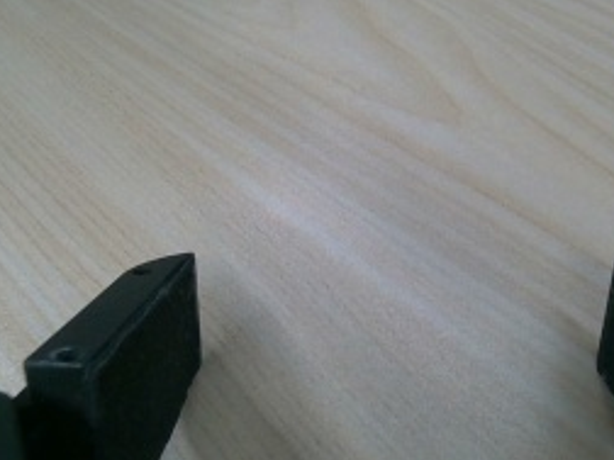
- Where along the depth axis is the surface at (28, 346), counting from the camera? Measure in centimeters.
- 11.1cm
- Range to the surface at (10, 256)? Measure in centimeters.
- 12.2cm
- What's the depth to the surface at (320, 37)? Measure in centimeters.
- 15.1cm
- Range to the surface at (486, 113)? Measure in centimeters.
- 13.4cm
